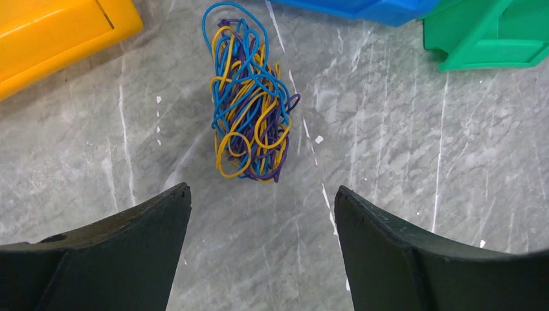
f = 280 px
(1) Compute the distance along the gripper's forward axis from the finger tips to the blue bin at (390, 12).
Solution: 12.5 cm
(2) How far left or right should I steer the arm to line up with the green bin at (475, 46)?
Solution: right 17.0 cm
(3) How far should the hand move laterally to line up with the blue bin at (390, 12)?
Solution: right 8.8 cm
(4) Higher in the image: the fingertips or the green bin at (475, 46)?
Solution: the green bin at (475, 46)
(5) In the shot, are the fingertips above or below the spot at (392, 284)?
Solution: above
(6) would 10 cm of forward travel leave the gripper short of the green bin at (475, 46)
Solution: yep
